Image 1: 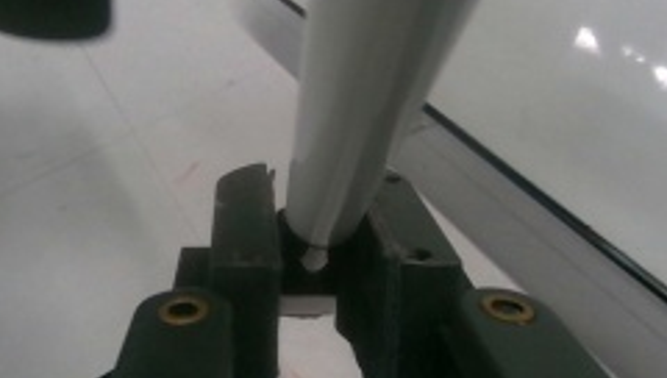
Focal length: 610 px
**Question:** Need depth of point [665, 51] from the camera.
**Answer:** 16.0 cm

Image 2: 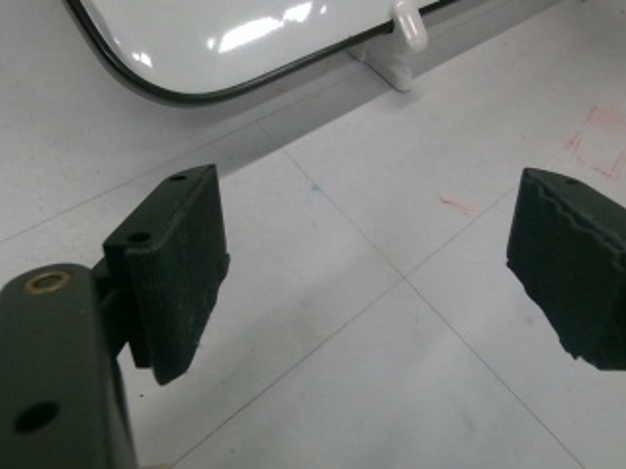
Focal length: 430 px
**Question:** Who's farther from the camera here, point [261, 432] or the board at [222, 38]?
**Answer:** The board at [222, 38]

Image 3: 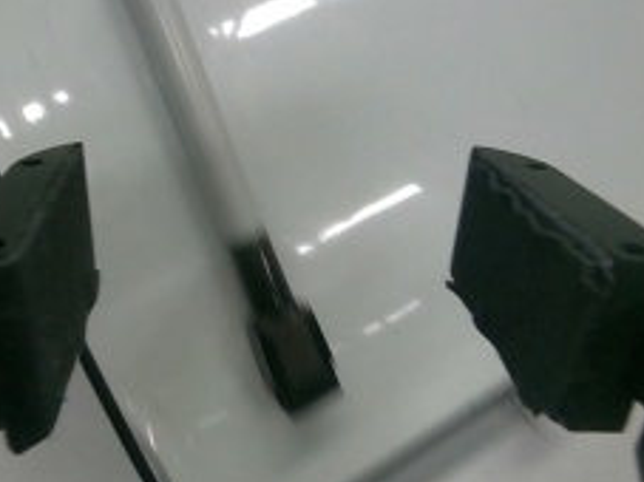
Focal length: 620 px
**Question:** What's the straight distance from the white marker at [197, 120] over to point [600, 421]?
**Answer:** 10.0 cm

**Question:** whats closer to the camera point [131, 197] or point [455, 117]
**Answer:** Point [131, 197]

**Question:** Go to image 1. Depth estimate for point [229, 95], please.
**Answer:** 26.9 cm

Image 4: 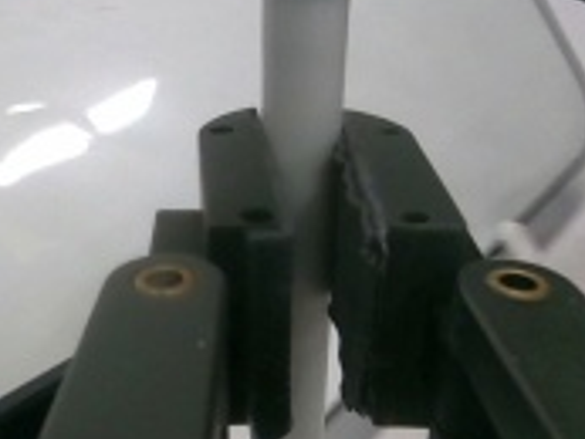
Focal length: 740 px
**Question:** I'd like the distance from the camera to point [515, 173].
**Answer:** 31.6 cm

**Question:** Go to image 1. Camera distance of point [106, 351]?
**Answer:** 18.7 cm

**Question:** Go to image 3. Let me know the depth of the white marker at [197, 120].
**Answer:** 14.2 cm

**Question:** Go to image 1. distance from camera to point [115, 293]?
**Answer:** 20.2 cm

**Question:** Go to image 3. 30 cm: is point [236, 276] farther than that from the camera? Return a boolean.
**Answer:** False

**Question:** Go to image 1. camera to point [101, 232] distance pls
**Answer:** 22.2 cm

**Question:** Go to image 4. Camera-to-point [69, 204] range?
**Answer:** 20.0 cm

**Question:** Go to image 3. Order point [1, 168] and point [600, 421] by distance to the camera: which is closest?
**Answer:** Point [600, 421]

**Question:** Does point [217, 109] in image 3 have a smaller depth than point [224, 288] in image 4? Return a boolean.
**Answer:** False

